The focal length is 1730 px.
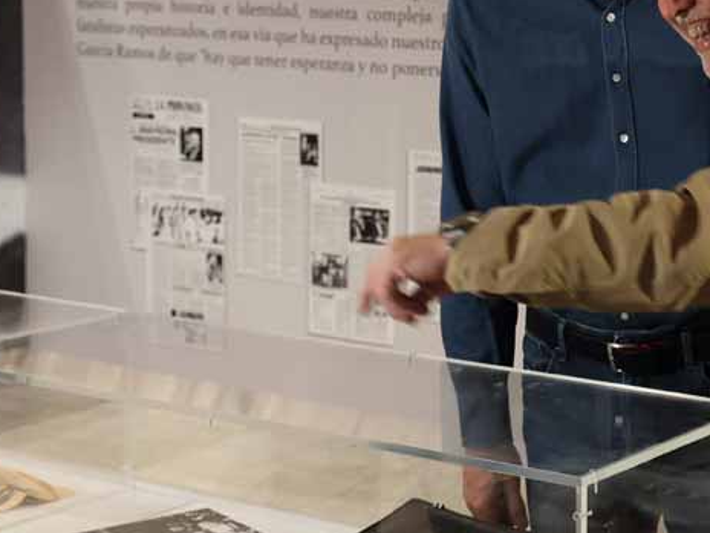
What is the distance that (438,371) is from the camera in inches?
87.1

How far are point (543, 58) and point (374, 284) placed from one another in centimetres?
104

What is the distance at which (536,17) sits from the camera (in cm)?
261

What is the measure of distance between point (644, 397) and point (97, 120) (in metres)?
4.58

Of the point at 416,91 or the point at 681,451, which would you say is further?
the point at 416,91

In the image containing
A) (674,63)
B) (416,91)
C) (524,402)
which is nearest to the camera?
(524,402)

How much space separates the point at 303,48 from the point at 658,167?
3298mm

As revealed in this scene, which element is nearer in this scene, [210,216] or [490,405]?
[490,405]

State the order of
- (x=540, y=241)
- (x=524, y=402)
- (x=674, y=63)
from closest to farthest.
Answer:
(x=540, y=241), (x=524, y=402), (x=674, y=63)

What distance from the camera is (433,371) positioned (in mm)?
2212

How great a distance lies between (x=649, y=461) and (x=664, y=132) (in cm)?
89

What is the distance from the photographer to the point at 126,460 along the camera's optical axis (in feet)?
7.88

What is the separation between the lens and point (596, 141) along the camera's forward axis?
8.42 feet

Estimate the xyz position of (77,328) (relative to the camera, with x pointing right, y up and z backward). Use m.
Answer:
(-0.39, -0.09, -2.52)

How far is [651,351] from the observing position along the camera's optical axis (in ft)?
8.26

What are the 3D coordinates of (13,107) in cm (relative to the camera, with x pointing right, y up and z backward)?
(-125, 59, -655)

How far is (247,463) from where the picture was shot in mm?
2171

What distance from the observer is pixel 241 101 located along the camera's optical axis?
5892 millimetres

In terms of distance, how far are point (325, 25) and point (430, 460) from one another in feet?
12.9

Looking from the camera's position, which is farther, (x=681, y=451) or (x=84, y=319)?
(x=84, y=319)

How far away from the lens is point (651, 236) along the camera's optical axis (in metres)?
1.48

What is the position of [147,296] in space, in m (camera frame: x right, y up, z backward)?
(-0.72, -0.10, -6.25)

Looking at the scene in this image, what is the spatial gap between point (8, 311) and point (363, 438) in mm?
1013
